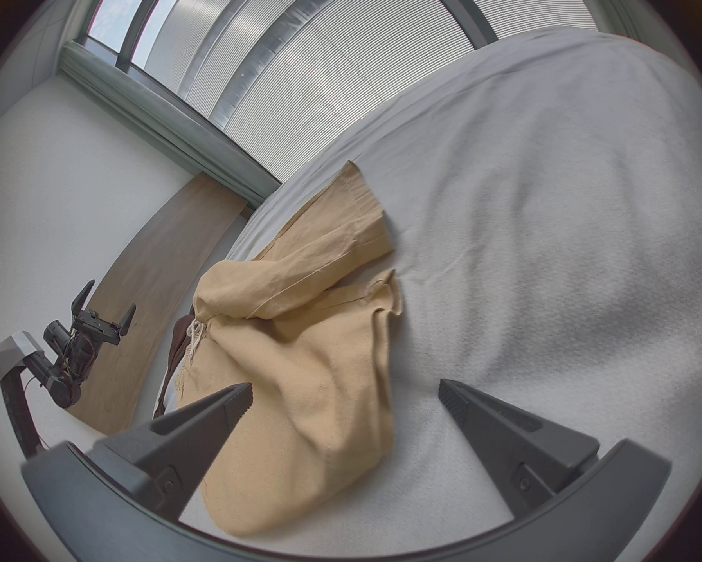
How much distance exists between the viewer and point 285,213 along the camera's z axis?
458 mm

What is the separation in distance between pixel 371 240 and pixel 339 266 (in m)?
0.03

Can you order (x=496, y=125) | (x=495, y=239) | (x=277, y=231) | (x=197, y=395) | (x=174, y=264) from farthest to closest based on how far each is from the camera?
1. (x=174, y=264)
2. (x=277, y=231)
3. (x=197, y=395)
4. (x=496, y=125)
5. (x=495, y=239)

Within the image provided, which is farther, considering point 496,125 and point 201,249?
point 201,249

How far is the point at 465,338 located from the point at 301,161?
1.32 metres

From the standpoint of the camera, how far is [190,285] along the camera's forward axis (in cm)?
85.2

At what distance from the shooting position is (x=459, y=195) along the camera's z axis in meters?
0.12

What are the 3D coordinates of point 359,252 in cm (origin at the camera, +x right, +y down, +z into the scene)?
(0.6, -1.9, 13.2)

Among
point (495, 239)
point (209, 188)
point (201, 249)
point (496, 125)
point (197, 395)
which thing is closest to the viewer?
point (495, 239)

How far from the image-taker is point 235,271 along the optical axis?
0.27 m

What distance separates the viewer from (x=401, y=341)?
0.10 m

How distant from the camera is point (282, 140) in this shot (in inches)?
39.76

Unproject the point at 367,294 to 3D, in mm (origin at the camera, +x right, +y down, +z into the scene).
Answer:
(10, 8, 119)

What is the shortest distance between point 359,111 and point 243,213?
929mm

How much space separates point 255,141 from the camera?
3.319 ft

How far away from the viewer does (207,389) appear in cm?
24.3

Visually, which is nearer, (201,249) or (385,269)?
(385,269)

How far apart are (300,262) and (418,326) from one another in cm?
9.6

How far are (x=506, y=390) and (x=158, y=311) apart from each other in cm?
113.4

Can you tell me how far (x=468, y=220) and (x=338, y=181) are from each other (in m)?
0.23

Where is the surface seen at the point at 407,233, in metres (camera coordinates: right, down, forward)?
(0.038, -0.032, 0.133)

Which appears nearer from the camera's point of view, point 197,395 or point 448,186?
point 448,186

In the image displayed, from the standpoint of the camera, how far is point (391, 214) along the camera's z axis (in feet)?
0.52
